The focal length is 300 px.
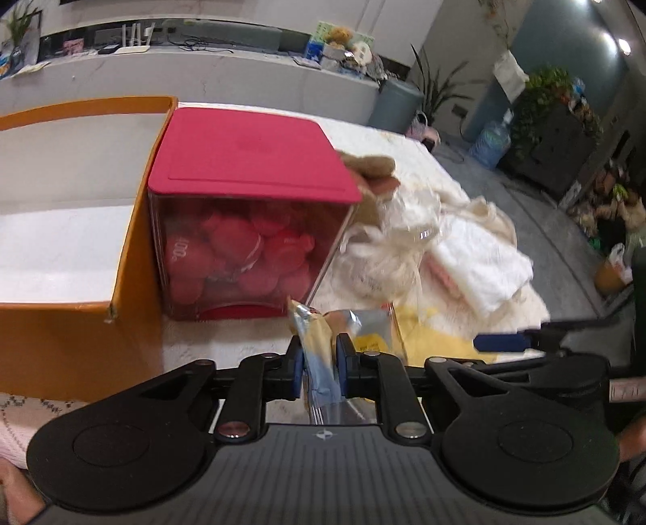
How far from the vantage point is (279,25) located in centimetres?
126.2

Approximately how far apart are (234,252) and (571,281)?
2048 mm

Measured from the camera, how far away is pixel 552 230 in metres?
1.824

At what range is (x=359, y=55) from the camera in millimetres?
1438

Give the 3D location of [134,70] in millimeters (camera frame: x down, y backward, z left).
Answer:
(-1032, -1064, 958)

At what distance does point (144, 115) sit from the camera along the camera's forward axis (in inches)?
7.78

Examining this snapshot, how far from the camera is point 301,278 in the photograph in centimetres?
19.9

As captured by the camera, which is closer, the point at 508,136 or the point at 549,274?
the point at 549,274

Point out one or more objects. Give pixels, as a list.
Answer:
- red-lidded clear box (247, 226)
- open orange carton (133, 258)

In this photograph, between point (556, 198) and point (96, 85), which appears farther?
point (556, 198)

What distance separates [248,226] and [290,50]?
1.852 meters

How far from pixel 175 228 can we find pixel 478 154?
2.576 m

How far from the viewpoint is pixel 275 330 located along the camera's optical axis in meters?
0.209

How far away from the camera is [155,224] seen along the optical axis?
13.1 cm

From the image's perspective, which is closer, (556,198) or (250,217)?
(250,217)

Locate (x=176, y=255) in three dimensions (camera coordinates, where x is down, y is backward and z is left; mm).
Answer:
(-9, -151, 79)

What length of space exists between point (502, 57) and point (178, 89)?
2.235 meters

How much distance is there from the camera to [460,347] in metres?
0.253
